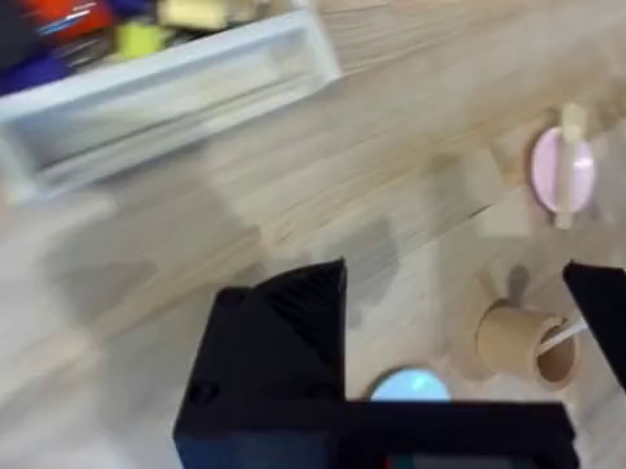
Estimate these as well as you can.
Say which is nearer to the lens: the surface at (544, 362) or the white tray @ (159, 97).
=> the white tray @ (159, 97)
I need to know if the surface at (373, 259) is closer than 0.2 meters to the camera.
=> no
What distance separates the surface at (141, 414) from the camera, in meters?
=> 0.288 meters
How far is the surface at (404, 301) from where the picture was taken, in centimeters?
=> 35.9 centimeters
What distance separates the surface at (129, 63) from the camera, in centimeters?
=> 24.1 centimeters
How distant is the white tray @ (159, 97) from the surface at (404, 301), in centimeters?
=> 21.9 centimeters
